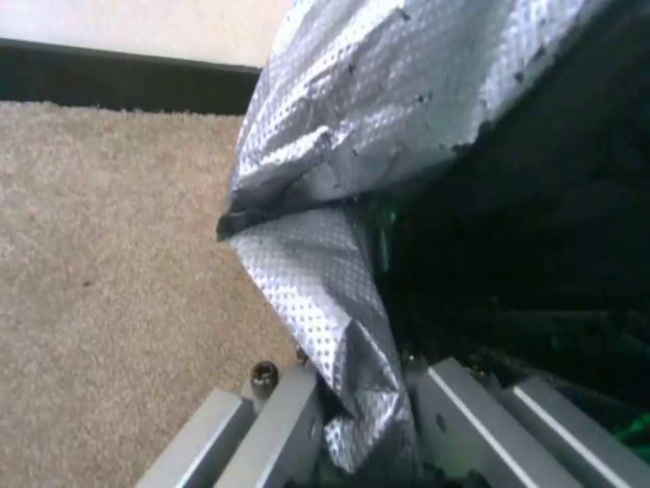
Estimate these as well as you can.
Query: How far into the scene is pixel (68,338), counting from the camera?
A. 0.257 m
B. 0.118 m
Result: A
Query: I want to know how far pixel (225,91) is from the camera.
A. 0.856 m
B. 0.436 m
Result: B
Query: How far off is pixel (68,338) from pixel (225,91)?
A. 1.317 m
B. 0.283 m
C. 2.839 m
D. 0.611 m
Result: B
